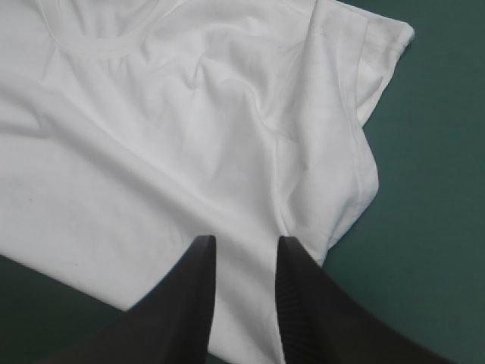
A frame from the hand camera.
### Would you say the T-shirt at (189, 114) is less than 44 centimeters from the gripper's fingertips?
yes

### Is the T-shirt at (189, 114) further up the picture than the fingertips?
yes

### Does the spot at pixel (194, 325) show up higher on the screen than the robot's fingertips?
no

